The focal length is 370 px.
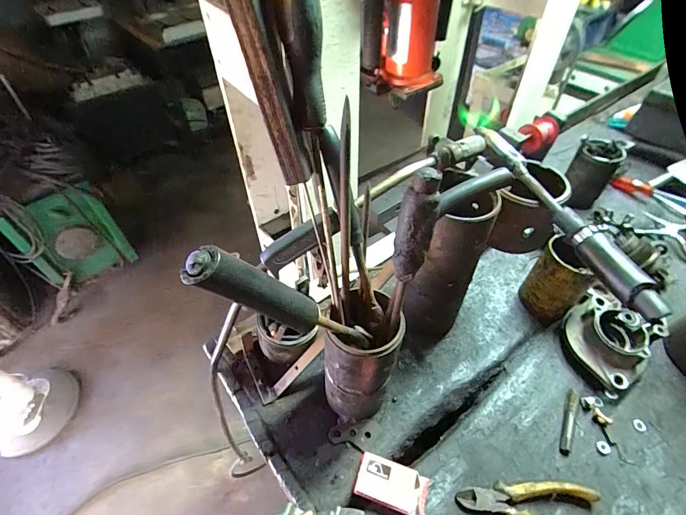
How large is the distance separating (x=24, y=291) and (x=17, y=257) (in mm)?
172

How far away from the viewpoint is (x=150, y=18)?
1832mm

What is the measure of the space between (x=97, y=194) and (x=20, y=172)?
0.264 m

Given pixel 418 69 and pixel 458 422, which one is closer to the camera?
pixel 458 422

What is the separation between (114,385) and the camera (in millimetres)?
1418

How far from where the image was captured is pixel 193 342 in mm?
1524

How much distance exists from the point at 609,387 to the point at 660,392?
3.32 inches

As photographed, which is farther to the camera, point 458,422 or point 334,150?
point 458,422

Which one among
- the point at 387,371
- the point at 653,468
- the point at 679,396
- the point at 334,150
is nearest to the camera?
the point at 334,150

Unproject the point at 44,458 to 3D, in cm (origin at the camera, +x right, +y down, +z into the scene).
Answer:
(-100.7, 67.5, 123.8)

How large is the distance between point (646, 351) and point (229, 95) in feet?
2.761

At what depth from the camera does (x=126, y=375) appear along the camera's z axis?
1.443 meters

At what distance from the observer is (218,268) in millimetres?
227

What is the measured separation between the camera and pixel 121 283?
1.700m

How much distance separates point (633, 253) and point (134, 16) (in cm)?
216.8

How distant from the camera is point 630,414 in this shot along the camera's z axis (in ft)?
1.592

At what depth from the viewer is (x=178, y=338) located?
154.5 cm

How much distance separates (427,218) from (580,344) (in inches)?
14.76

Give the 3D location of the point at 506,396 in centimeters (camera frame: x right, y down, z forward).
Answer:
(22.0, 18.7, 49.6)

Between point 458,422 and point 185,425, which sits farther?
point 185,425

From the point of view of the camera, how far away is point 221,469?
3.985 feet

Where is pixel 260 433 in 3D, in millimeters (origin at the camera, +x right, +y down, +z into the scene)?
(-103, 220, 459)

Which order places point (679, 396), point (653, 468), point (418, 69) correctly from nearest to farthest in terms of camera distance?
point (653, 468), point (679, 396), point (418, 69)
